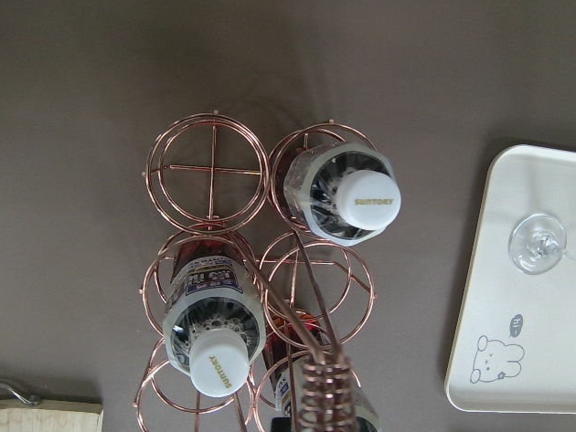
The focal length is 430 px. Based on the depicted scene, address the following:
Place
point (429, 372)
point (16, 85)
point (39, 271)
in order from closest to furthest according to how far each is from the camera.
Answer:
point (16, 85) → point (39, 271) → point (429, 372)

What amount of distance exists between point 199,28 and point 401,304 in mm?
345

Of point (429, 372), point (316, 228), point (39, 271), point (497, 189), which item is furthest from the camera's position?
point (429, 372)

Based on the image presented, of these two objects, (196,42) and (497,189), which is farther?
(497,189)

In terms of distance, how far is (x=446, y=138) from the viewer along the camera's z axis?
0.437 meters

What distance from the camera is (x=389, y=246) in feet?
1.474

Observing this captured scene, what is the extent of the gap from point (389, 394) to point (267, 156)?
301 mm

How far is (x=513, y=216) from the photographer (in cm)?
46.2

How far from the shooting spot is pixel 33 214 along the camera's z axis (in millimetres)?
394

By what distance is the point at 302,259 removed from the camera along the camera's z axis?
0.438 metres

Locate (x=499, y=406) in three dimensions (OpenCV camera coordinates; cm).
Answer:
(25.0, 22.6, 50.0)

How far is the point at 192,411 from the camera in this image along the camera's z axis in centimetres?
44.8

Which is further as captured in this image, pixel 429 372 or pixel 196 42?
pixel 429 372

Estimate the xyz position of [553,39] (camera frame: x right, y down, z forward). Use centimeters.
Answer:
(27.2, -18.1, 43.3)

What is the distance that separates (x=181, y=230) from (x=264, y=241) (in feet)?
0.270

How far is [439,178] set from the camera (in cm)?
44.4

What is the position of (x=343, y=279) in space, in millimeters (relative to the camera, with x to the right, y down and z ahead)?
(58, 67, 449)

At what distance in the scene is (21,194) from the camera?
0.390 metres

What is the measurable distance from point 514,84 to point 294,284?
1.005 ft

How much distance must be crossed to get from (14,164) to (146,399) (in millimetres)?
265

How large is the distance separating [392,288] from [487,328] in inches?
5.03

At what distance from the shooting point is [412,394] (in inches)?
19.15
